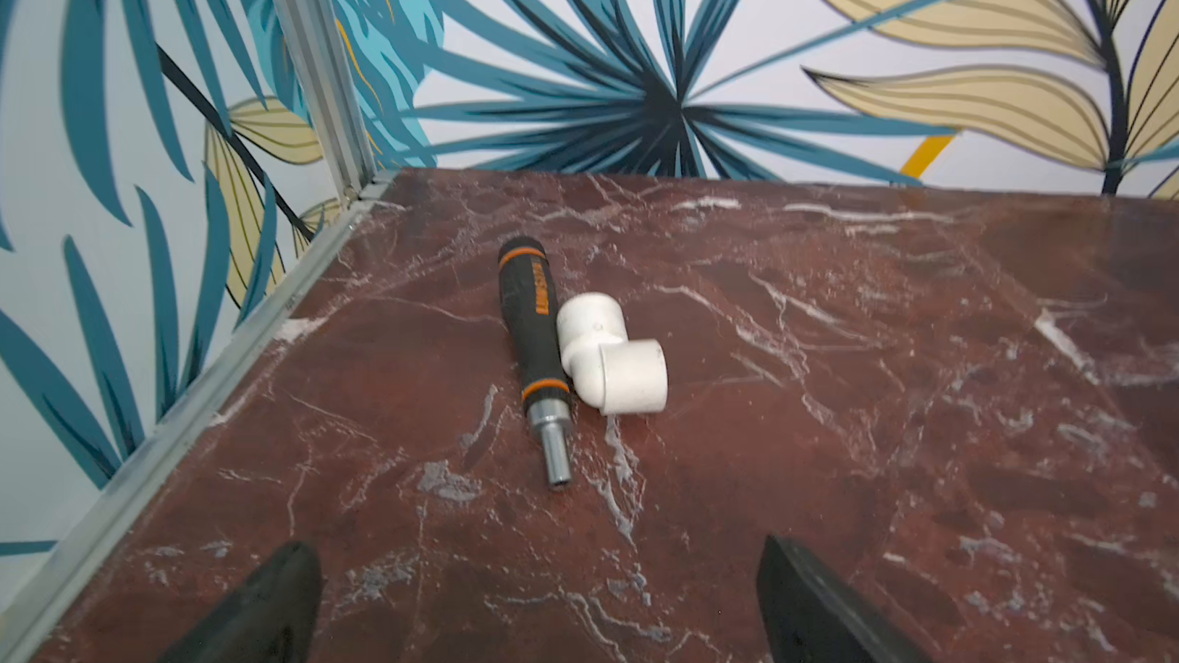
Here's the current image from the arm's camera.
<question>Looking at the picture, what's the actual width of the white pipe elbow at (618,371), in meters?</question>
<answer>Something like 0.050 m.</answer>
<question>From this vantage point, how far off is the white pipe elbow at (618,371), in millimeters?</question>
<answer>Maybe 237 mm.</answer>
